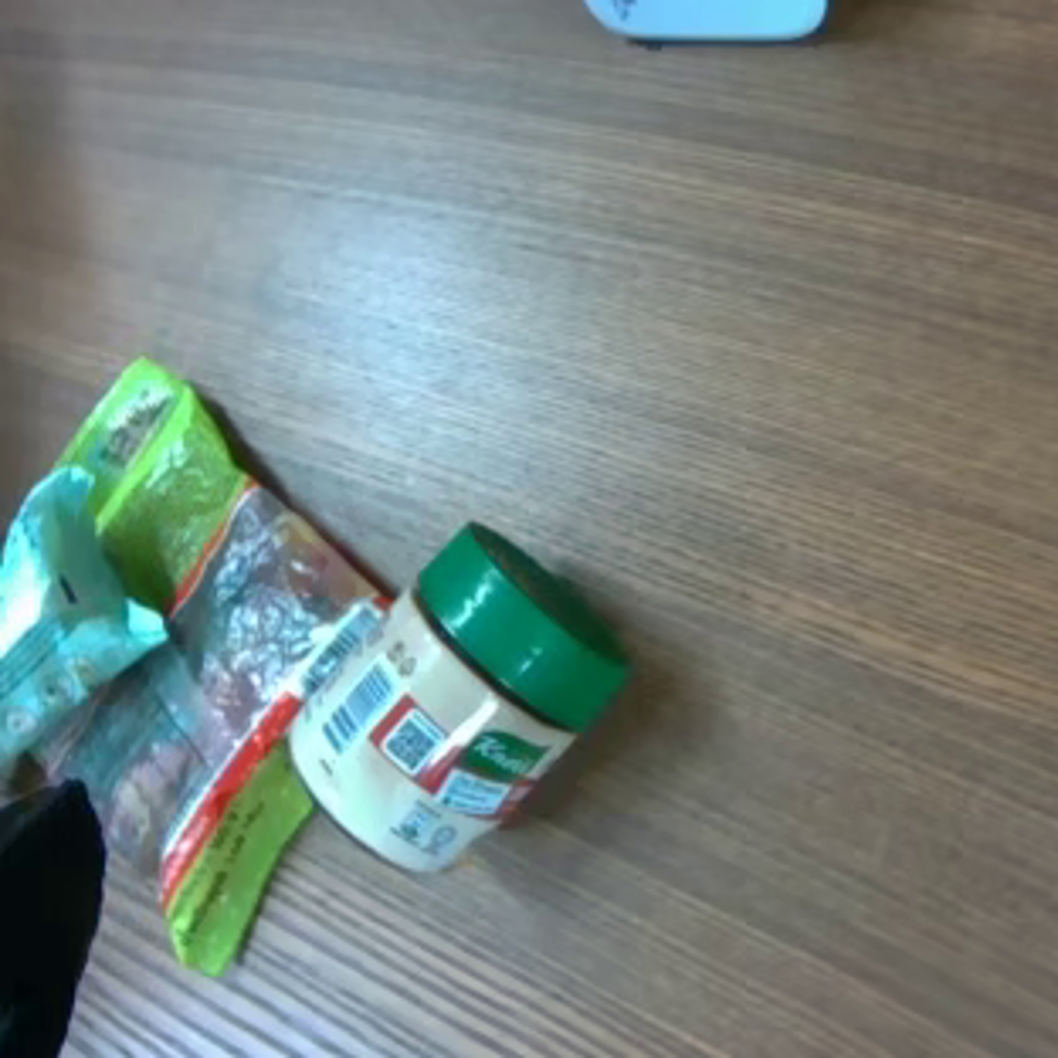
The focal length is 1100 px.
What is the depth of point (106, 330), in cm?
45.7
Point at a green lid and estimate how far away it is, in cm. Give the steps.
Location: (527, 632)
Edge pixels: (445, 548), (603, 706)
Size in pixels = √((603 − 445)² + (706 − 548)²) = 223 px
True size ≈ 6.3 cm
Depth = focal length × true size / size in pixels = 1100 × 6.3 / 223 = 31.1 cm
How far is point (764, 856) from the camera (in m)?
0.32
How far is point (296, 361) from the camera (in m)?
0.42
